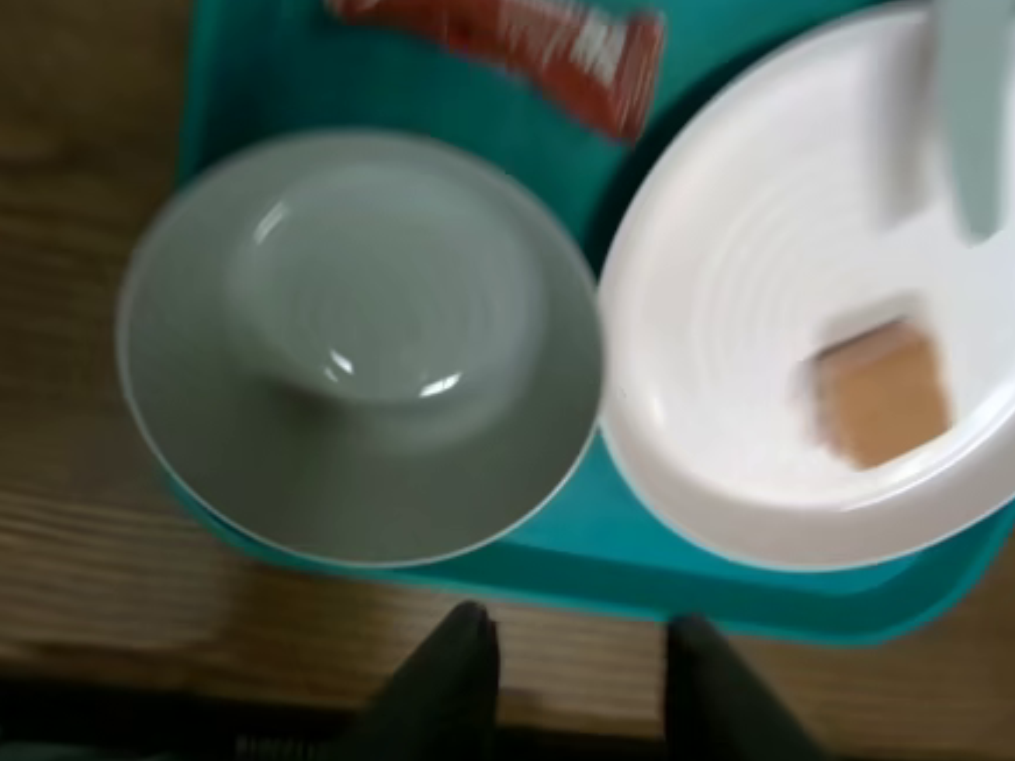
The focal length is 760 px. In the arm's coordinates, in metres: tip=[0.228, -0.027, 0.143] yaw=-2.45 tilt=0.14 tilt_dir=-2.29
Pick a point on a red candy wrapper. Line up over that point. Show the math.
Red candy wrapper: pixel (583, 52)
Spot straight below the gripper: (510, 278)
Gap right in the picture ≈ 0.020 m
Gap up in the picture ≈ 0.063 m
Picture right, in the arm's axes = (cos(yaw), sin(yaw)) = (cos(-2.45), sin(-2.45)) = (-0.770, -0.638)
Picture up, in the arm's axes = (-sin(yaw), cos(yaw)) = (0.638, -0.770)
Move = gap right · picture right + gap up · picture up = 0.020 · (-0.770, -0.638) + 0.063 · (0.638, -0.770) = (0.025, -0.061) m
New position = tip + move = (0.228, -0.027) + (0.025, -0.061) = (0.253, -0.088) m
Length of the move = √(0.025² + (-0.061)²) = 0.066 m
Already lined up (within 0.02 m)? 0.066 ≥ 0.02, so no
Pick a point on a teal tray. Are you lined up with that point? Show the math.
Teal tray: pixel (292, 70)
Spot straight below the gripper: (510, 278)
Gap right in the picture ≈ -0.056 m
Gap up in the picture ≈ 0.058 m
Picture right, in the arm's axes = (cos(yaw), sin(yaw)) = (cos(-2.45), sin(-2.45)) = (-0.770, -0.638)
Picture up, in the arm's axes = (-sin(yaw), cos(yaw)) = (0.638, -0.770)
Move = gap right · picture right + gap up · picture up = -0.056 · (-0.770, -0.638) + 0.058 · (0.638, -0.770) = (0.080, -0.009) m
New position = tip + move = (0.228, -0.027) + (0.080, -0.009) = (0.308, -0.036) m
Length of the move = √(0.080² + (-0.009)²) = 0.081 m
Lined up (within 0.02 m)? 0.081 ≥ 0.02, so no
